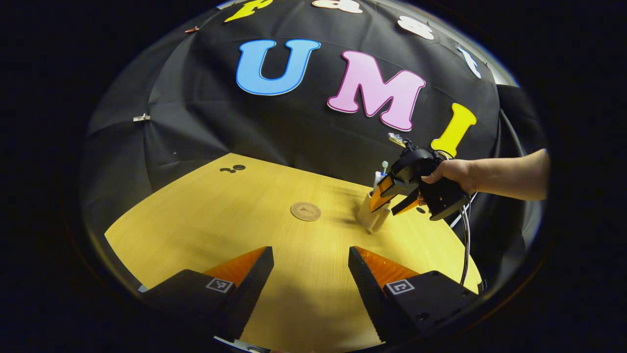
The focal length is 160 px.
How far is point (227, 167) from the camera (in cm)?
56.5
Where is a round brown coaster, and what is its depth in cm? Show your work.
Location: (305, 211)
Opposite edges: (290, 208), (320, 214)
Size in the image = sqrt((320 - 290)**2 + (214 - 208)**2) = 31 px
Real size ~ 8.9 cm
Distance = focal length * real size / size in the image = 160 * 8.9 / 31 = 45.9 cm
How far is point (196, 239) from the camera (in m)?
0.24
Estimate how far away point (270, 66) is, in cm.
43.2
